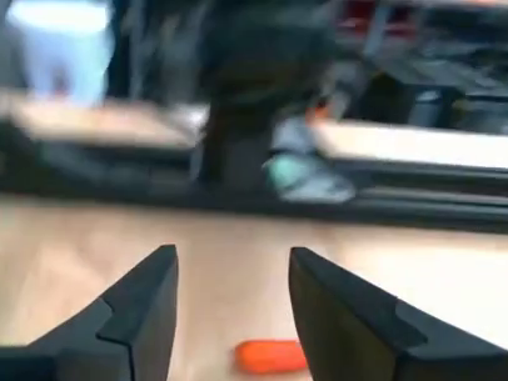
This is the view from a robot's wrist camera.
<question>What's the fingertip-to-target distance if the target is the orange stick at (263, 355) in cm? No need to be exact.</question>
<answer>12 cm</answer>
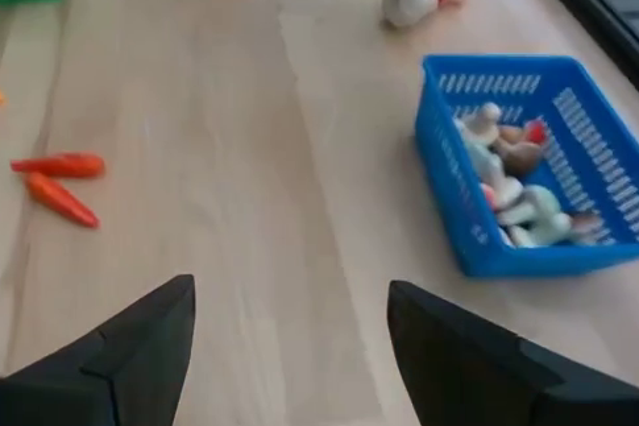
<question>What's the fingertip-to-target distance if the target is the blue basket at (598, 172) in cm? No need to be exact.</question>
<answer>27 cm</answer>
